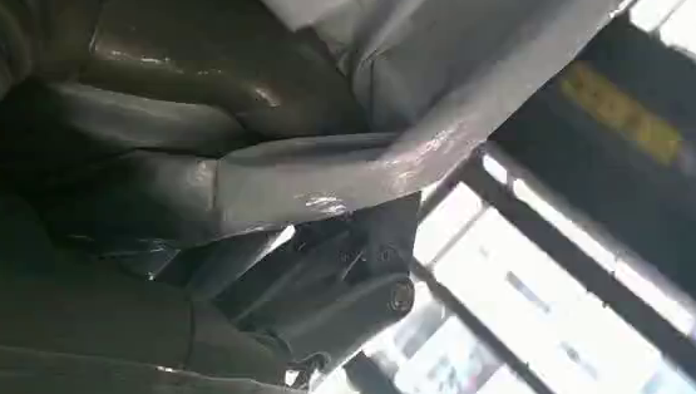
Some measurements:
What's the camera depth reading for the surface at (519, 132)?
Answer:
15.0 in
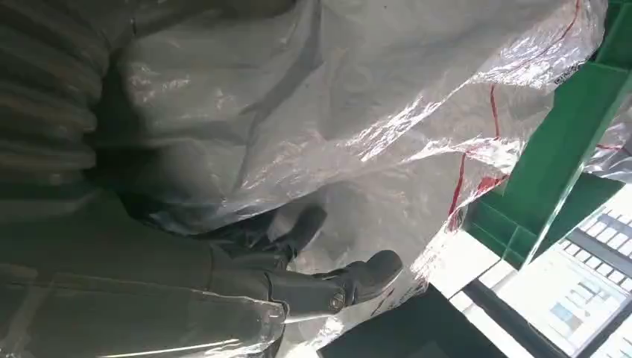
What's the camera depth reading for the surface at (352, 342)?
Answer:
12.3 in
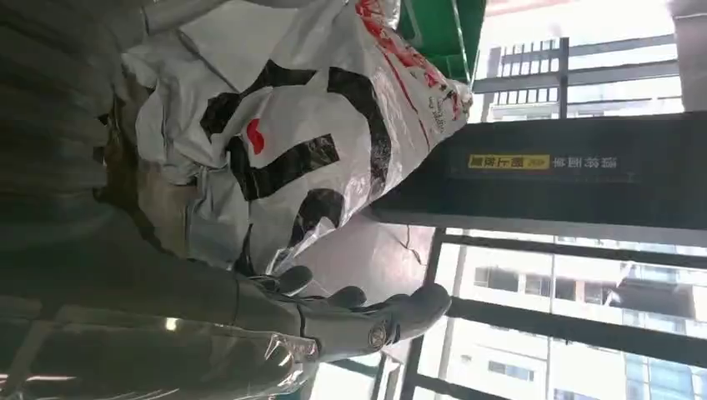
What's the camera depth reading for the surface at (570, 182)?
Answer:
15.3 in
